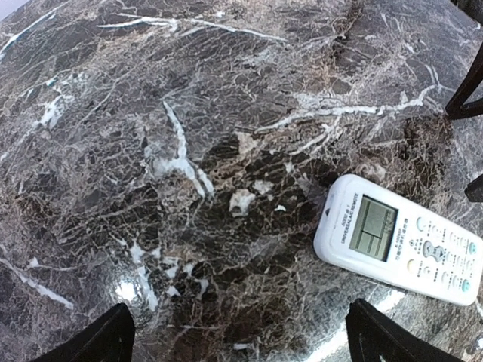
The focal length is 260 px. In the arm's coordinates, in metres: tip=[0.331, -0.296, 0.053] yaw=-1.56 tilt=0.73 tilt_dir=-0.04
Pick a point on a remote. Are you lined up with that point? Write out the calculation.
Remote: pixel (374, 234)
Going straight down, the gripper lands at: (237, 304)
Offset right in the picture ≈ 0.071 m
Offset up in the picture ≈ 0.033 m
Picture right, in the arm's axes = (cos(yaw), sin(yaw)) = (cos(-1.56), sin(-1.56)) = (0.011, -1.000)
Picture up, in the arm's axes = (-sin(yaw), cos(yaw)) = (1.000, 0.011)
Move = offset right × picture right + offset up × picture up = 0.071 × (0.011, -1.000) + 0.033 × (1.000, 0.011) = (0.034, -0.071) m
Goal = tip + move = (0.331, -0.296) + (0.034, -0.071) = (0.365, -0.367) m
Distance to move = √(0.034² + (-0.071)²) = 0.079 m
Lined up (within 0.02 m)? 0.079 ≥ 0.02, so no
